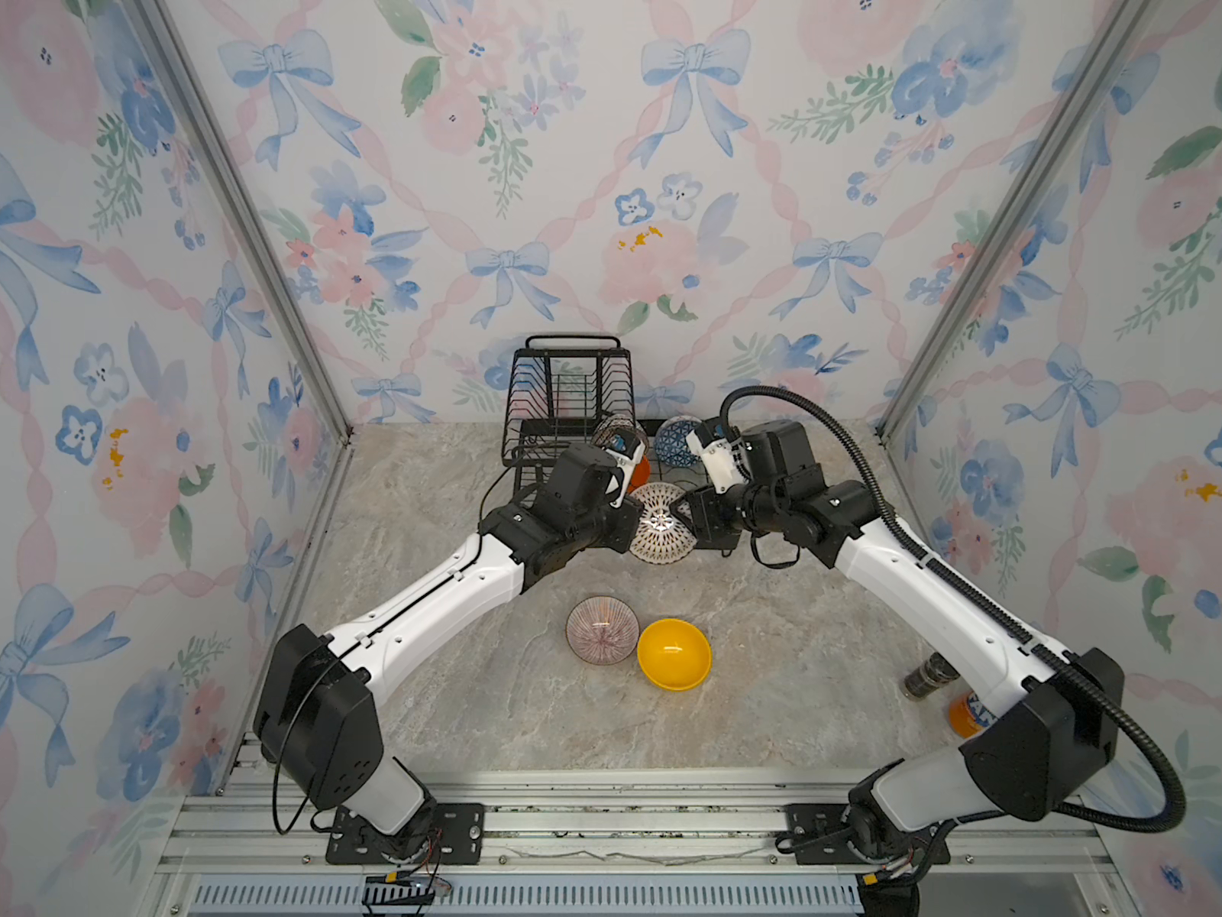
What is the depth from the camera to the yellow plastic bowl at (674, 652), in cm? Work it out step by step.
Opposite edges: (637, 652), (712, 652)
True size ≈ 11.4 cm
Size in pixels = 712 - 637 = 75 px
Focal length ≈ 570 px
Depth = focal length × true size / size in pixels = 570 × 11.4 / 75 = 86.6 cm
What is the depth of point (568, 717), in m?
0.851
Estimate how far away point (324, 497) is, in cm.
117.3
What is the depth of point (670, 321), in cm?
107.3
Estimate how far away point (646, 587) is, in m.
0.996
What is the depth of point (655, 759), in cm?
81.7
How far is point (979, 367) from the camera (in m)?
0.979
